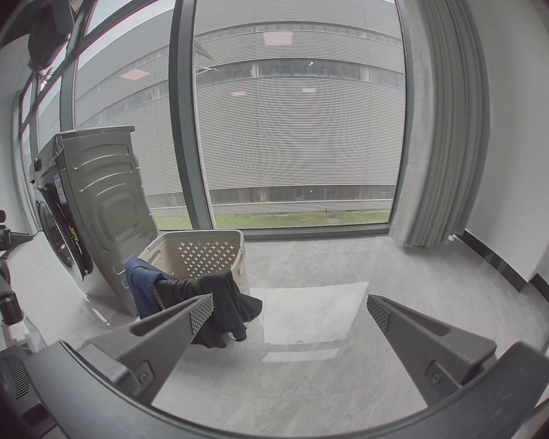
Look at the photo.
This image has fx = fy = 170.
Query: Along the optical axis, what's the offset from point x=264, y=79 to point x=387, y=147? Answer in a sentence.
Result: From the viewpoint, point x=387, y=147 is farther than point x=264, y=79 by approximately 14.0 cm.
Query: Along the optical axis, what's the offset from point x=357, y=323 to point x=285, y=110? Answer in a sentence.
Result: From the viewpoint, point x=285, y=110 is farther than point x=357, y=323 by approximately 31.0 cm.
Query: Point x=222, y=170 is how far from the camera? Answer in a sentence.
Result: The distance from the camera to point x=222, y=170 is 107.4 cm.
